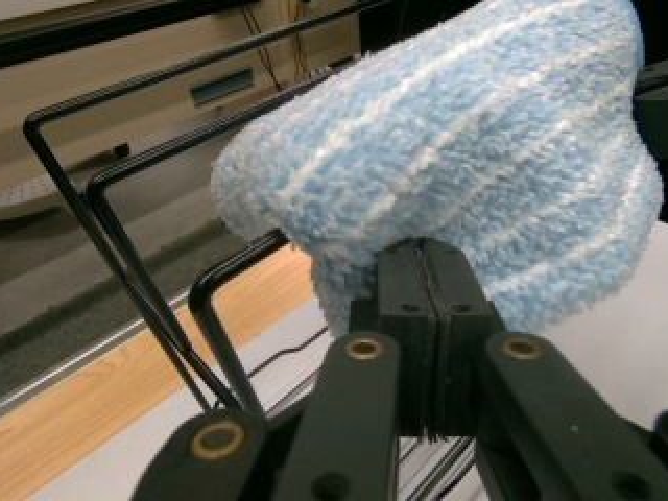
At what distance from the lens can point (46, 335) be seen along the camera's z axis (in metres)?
1.235

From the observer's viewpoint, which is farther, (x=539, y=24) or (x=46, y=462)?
(x=46, y=462)

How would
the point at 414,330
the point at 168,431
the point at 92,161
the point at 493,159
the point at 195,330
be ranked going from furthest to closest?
1. the point at 92,161
2. the point at 195,330
3. the point at 168,431
4. the point at 493,159
5. the point at 414,330

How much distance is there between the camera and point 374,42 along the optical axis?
52.90 inches

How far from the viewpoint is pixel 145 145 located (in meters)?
1.907

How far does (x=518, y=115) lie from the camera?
0.098 meters

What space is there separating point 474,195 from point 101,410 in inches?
15.10

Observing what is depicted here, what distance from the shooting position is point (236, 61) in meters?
1.405

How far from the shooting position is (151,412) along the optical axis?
356mm

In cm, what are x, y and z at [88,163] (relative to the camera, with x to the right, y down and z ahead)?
(-96.0, -34.1, 184.6)

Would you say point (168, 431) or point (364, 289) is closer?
point (364, 289)

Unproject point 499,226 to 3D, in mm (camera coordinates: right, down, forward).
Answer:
(39, -6, 104)

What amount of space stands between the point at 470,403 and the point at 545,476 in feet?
0.093

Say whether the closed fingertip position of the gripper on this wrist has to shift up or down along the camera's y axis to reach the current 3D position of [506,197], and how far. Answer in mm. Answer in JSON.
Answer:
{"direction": "up", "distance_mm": 19}

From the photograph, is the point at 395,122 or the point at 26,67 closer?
the point at 395,122

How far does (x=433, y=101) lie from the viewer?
0.365 ft

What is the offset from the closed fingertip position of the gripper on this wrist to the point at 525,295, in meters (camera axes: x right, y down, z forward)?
(0.026, 0.004, -0.007)

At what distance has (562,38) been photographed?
10.4cm

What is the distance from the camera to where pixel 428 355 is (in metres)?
0.077

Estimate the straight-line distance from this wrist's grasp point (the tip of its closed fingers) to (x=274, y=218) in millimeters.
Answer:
38

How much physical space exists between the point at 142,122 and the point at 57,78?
0.228 metres

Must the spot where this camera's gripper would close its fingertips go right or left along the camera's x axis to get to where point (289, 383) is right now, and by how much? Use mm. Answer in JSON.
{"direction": "left", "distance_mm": 54}

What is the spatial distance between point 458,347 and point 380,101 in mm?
62

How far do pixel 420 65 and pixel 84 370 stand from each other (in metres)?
0.416

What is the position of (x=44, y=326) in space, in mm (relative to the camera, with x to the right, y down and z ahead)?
(-765, 203, 1255)

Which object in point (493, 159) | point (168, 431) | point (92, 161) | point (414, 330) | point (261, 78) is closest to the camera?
point (414, 330)

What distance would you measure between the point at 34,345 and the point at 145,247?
396 mm
